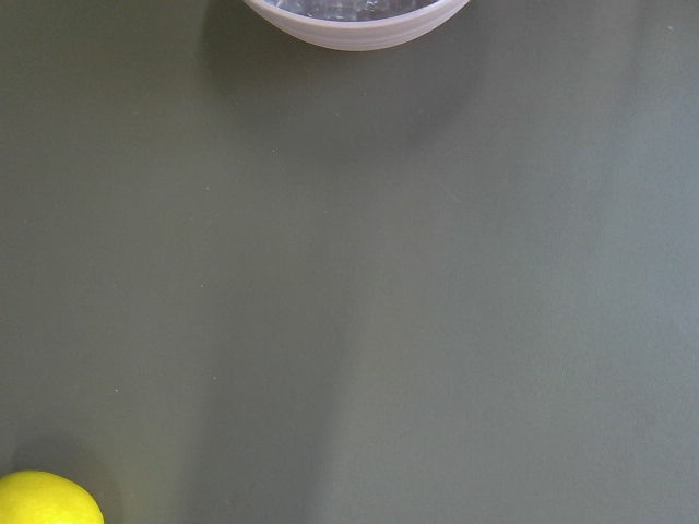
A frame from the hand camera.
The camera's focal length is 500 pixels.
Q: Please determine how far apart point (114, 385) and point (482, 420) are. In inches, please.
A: 10.2 inches
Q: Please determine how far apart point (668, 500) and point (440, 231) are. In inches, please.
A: 9.1 inches
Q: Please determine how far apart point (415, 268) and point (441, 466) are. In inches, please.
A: 5.4 inches
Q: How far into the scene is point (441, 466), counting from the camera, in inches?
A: Estimated at 13.5 inches.
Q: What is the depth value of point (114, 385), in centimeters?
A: It's roughly 36.1 centimeters from the lens.
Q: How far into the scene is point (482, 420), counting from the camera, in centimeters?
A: Roughly 34.2 centimeters from the viewpoint.
